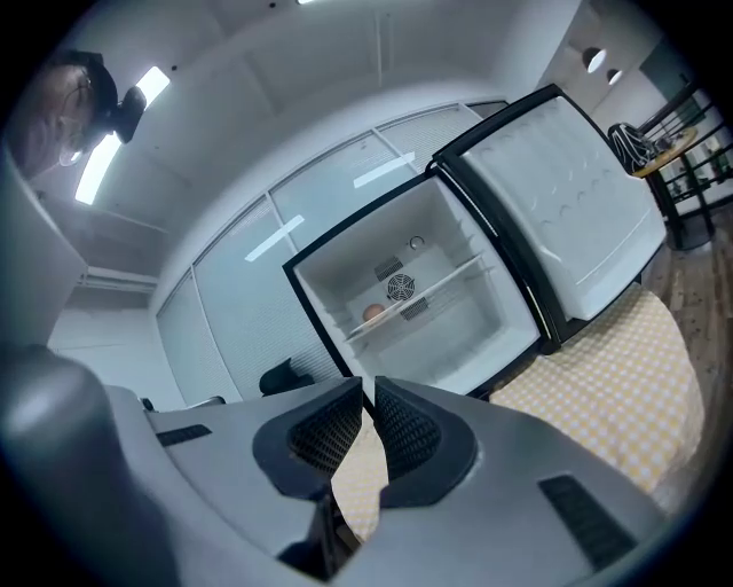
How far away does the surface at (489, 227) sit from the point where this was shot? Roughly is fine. 12 in
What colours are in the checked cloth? Yellow and white
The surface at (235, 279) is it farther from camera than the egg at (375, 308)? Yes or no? Yes
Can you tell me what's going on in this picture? A gripper faces a small open fridge with a round brownish object on its shelf, while a person wearing glasses and something dark on their head is at the upper left.
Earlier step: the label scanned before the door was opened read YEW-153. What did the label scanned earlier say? The label read YEW-153.
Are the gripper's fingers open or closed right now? The gripper is almost closed, with only a narrow gap between its fingertips.
